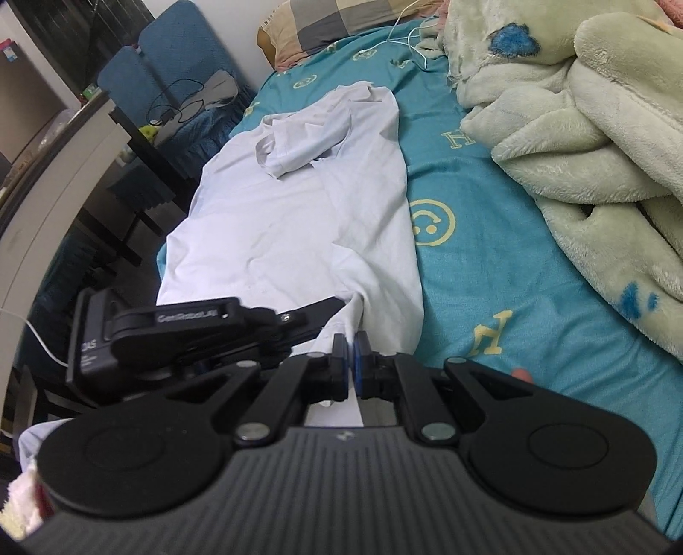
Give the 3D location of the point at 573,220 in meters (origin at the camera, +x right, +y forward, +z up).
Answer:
(0.199, 0.227, 0.039)

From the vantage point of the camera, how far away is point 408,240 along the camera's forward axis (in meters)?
0.341

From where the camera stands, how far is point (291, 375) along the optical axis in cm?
8.3

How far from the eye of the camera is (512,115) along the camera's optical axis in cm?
24.5

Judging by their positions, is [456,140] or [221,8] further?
[221,8]

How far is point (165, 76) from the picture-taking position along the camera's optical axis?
1.167 meters

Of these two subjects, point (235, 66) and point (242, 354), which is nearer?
point (242, 354)

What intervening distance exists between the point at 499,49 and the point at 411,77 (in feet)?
1.269

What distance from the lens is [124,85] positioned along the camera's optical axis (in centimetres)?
112.5

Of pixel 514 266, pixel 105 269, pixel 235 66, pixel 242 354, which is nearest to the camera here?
pixel 242 354

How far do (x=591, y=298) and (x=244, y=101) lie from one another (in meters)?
1.383

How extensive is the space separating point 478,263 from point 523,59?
0.226m

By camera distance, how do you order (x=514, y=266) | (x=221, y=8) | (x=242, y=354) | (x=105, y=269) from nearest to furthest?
(x=242, y=354), (x=514, y=266), (x=221, y=8), (x=105, y=269)

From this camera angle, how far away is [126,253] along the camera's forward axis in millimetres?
1457

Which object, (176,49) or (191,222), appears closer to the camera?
(191,222)

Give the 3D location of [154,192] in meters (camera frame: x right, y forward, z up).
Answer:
(-0.882, 1.239, 0.334)

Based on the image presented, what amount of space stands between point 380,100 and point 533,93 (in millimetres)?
319

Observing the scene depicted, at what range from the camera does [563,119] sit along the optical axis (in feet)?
0.667

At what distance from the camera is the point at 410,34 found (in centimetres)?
71.8

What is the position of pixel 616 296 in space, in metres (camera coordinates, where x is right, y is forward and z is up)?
(0.219, 0.188, -0.026)

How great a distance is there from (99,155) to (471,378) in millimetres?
1023

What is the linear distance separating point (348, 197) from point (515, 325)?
239mm

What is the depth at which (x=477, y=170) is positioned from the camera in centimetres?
38.9
